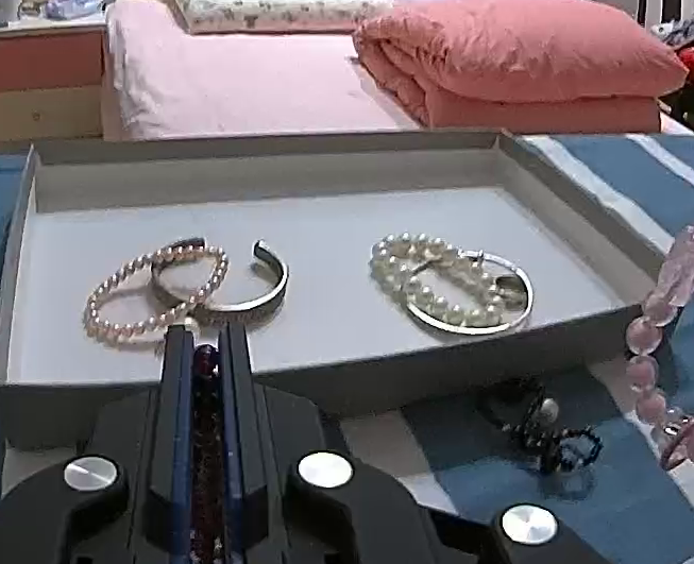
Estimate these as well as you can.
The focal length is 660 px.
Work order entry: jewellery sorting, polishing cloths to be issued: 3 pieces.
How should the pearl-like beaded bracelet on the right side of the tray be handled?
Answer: It should be lifted gently, without pulling hard on the strand of beads.
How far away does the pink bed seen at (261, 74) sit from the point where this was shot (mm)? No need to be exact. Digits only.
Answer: 1503
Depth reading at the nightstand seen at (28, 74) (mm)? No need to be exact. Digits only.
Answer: 1733
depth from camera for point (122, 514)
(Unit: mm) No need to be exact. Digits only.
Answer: 73
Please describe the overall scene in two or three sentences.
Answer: The scene appears to be a bedroom, with a shallow open box of jewellery resting on a blue and white striped fabric. A black gripper occupies the lower foreground, and some dark beaded jewellery lies outside the box. Behind it are pale pink bedding and a folded, deeper pink quilt.
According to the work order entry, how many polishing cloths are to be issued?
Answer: The entry specifies that 3 pieces are to be issued.
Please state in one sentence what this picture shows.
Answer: The picture shows a robotic gripper in front of a shallow grey tray containing bracelets, with further beaded jewellery nearby and a pink bed in the background.
